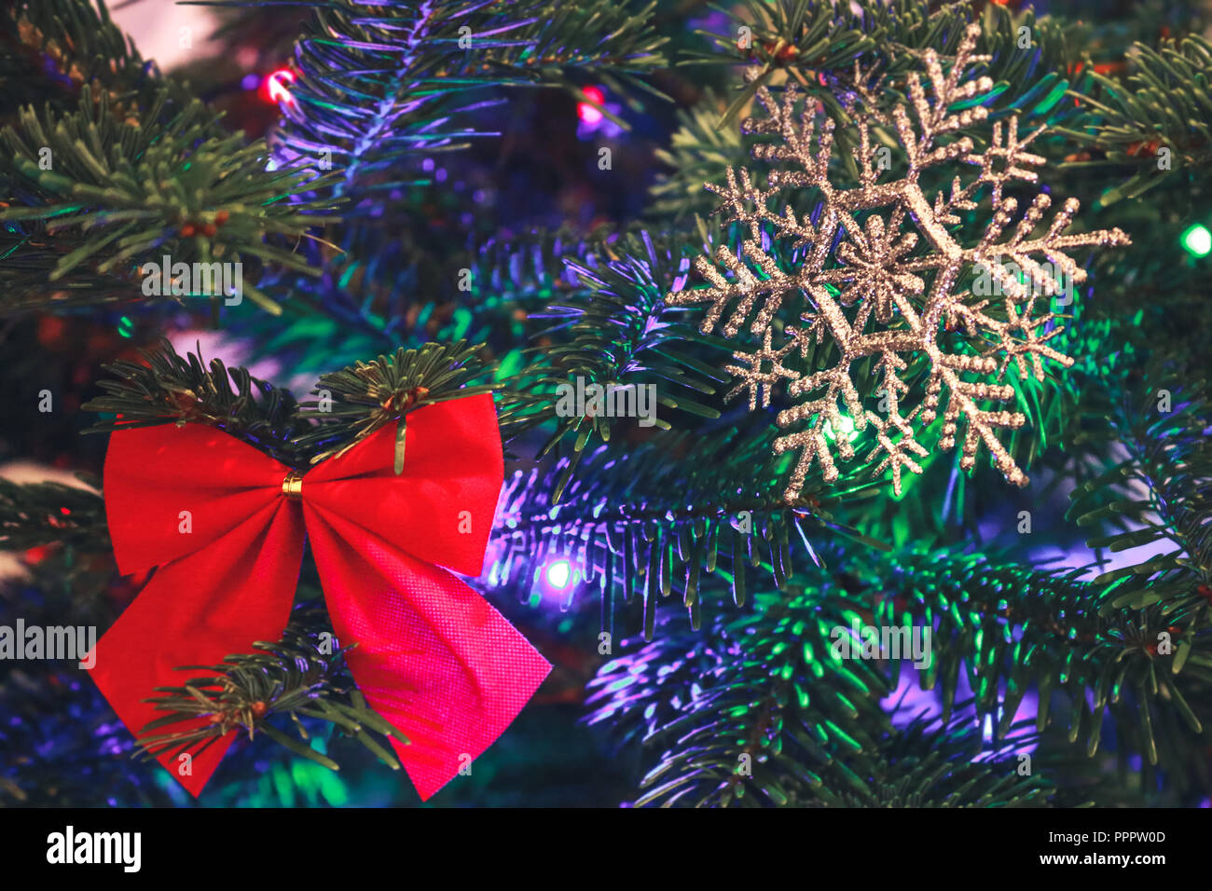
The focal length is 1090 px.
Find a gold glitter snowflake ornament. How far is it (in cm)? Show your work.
Position in the image: (891, 281)
Opposite edges: (792, 499), (970, 25)
Apparent size = √((970 - 792)² + (499 - 25)²) = 506 px
Actual size ≈ 9.7 cm
Depth = focal length · actual size / apparent size = 1090 · 9.7 / 506 = 20.9 cm
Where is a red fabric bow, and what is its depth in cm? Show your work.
Position in the image: (354, 559)
Opposite edges: (110, 533), (550, 668)
Apparent size = √((550 - 110)² + (668 - 533)²) = 460 px
Actual size ≈ 9.3 cm
Depth = focal length · actual size / apparent size = 1090 · 9.3 / 460 = 22.0 cm
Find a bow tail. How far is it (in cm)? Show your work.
Position in the image: (200, 627)
Opposite edges: (128, 726), (285, 511)
Apparent size = √((285 - 128)² + (726 - 511)²) = 266 px
Actual size ≈ 5.5 cm
Depth = focal length · actual size / apparent size = 1090 · 5.5 / 266 = 22.5 cm
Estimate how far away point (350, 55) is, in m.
0.22
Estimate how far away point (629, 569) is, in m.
0.23
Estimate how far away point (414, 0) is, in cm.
21.2
